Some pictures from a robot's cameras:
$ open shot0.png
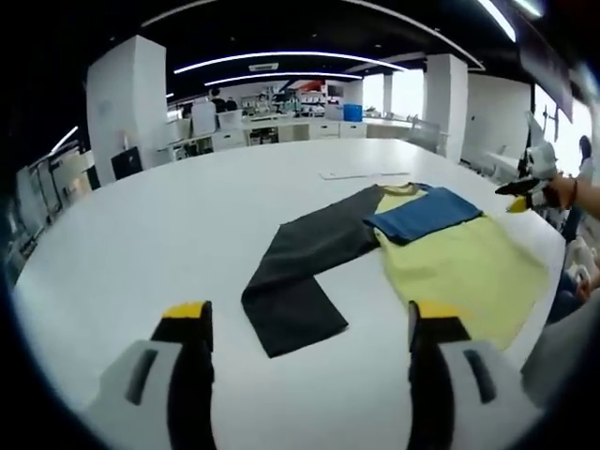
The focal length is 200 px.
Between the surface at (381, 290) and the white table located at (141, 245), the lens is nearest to the surface at (381, 290).
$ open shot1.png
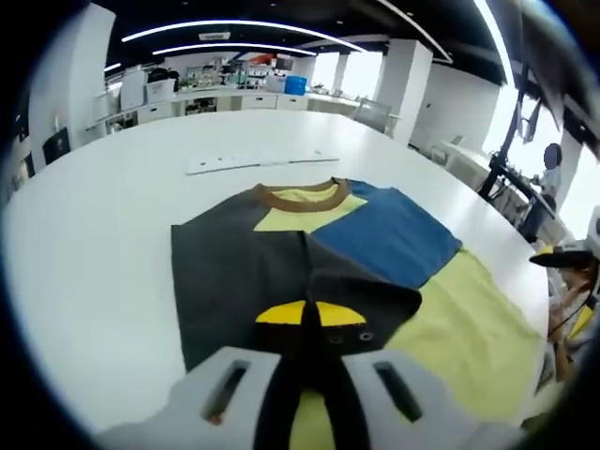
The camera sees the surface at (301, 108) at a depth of 213.7 centimeters.
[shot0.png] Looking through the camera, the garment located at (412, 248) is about 27.6 centimeters away.
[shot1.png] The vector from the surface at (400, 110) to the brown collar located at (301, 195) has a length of 424.7 centimeters.
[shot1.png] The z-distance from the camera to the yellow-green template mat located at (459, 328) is 13.0 centimeters.
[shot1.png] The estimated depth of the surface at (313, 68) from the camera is 534.0 centimeters.
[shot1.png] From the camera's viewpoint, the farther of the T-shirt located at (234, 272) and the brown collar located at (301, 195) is the brown collar.
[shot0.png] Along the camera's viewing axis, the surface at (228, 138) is 201.7 centimeters out.
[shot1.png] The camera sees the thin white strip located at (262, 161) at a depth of 33.0 centimeters.
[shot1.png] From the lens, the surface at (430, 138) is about 391.8 centimeters away.
